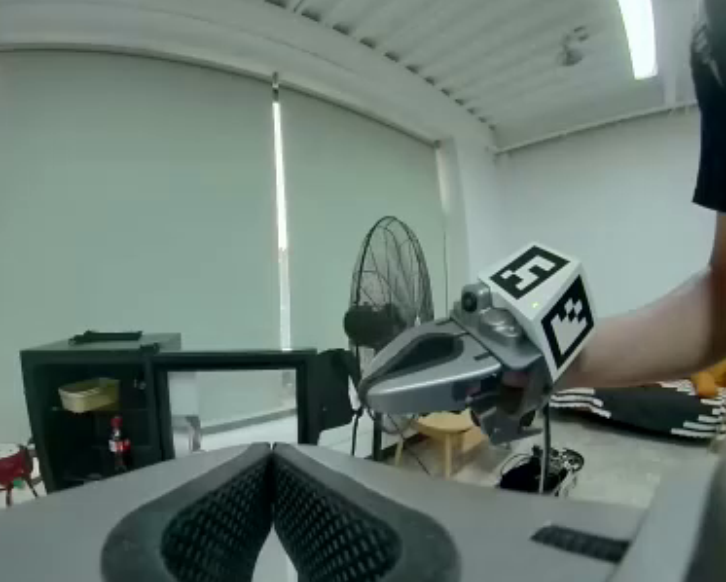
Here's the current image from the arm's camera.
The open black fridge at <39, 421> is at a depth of 15.7 inches.
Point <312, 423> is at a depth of 24.2 inches.
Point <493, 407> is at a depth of 9.3 inches.
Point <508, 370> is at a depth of 8.4 inches.
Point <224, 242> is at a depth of 55.7 inches.
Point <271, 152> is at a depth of 64.1 inches.
